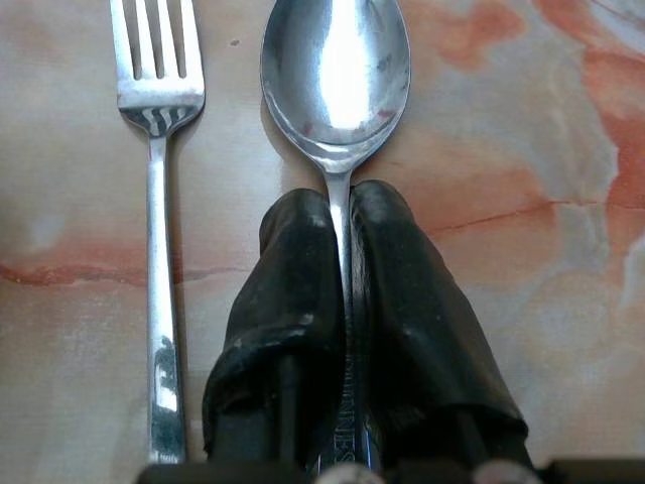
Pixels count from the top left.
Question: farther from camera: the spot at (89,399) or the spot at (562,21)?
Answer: the spot at (562,21)

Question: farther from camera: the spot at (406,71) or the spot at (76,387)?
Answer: the spot at (406,71)

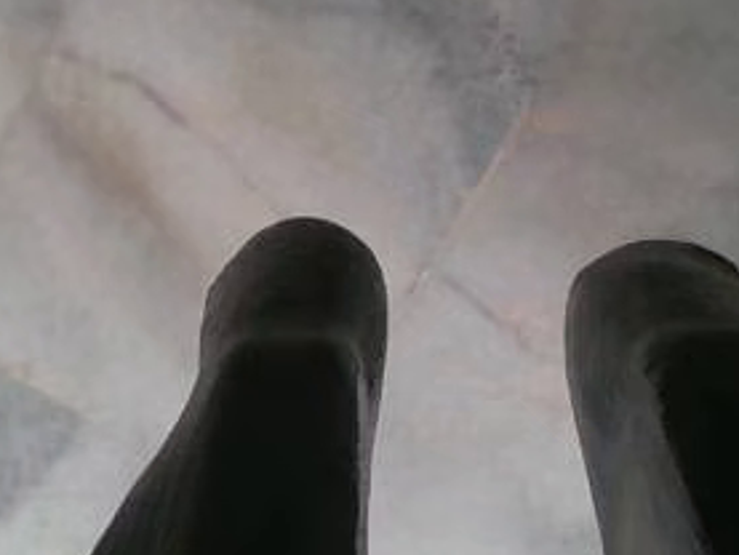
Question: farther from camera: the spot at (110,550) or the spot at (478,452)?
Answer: the spot at (478,452)

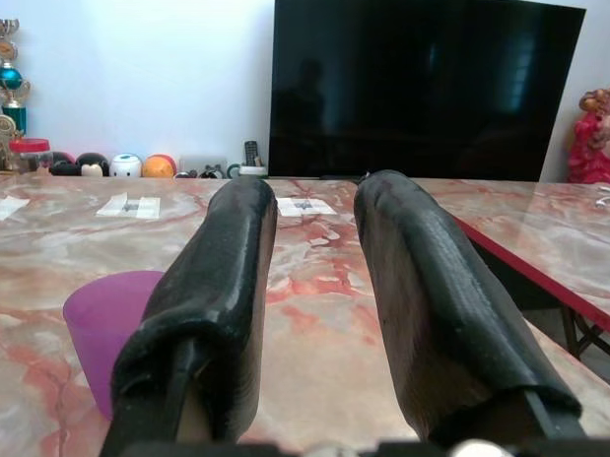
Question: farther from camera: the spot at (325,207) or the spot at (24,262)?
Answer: the spot at (325,207)

